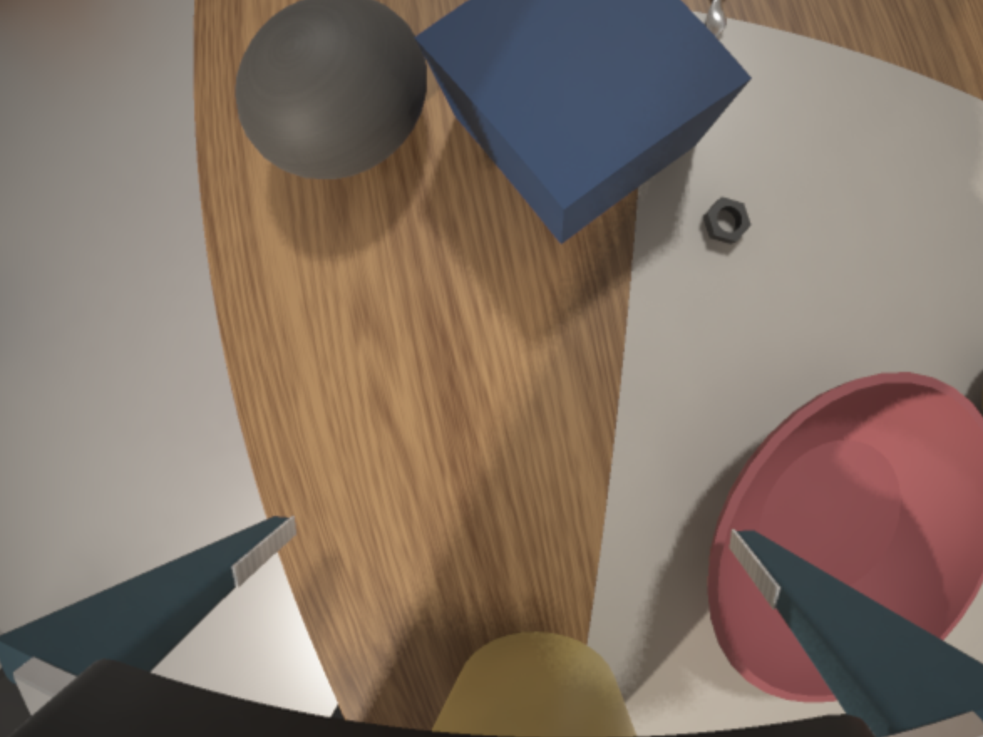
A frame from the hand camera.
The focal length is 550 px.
How far is the ball at (330,86) from the end of the gripper fingers? Tell me briefly.
Close to 118 mm.

How far would my fingertips travel in a straight line to get to the bowl at (861,516)? Answer in a sentence.
Distance is 132 mm.

Does the robot need to move its hand up or down, as its camera sees things, to point at the nut at (735,211)? Answer in a sentence.
Move the hand up.

distance left right from fingers to the block at (581,77)? Tell me briefly.
Something like 17 mm to the right.

Along the approach direction, how far is the nut at (735,211) past the fingertips? Tell me briefly.
About 46 mm, forward only.

Give me the in-plane correction for aiming the gripper at point (819,36). Answer in a sentence.
Move 109 mm to the right and 159 mm up to align with point (819,36).

